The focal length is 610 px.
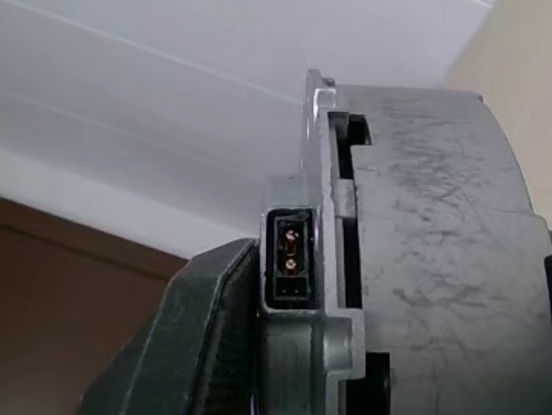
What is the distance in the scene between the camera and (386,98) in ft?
0.351

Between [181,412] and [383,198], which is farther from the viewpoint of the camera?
[383,198]

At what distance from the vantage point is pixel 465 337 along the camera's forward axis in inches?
3.04

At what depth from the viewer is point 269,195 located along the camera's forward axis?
10.4 centimetres

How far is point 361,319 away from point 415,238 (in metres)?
0.015

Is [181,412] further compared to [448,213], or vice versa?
[448,213]

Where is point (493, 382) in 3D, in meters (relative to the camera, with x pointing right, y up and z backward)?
(0.028, -0.023, -0.076)

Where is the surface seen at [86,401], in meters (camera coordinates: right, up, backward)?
(-0.020, -0.021, -0.067)

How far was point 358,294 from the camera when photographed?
8.2 centimetres

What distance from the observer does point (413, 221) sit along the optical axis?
8.5 centimetres

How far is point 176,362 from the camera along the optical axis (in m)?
0.068

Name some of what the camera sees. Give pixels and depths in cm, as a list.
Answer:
- housing (444, 288): 8.0 cm

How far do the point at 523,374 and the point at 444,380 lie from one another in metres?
0.011

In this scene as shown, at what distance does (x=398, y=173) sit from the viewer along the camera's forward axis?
0.298 feet

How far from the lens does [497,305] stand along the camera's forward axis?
79 mm

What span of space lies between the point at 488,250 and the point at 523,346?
14mm
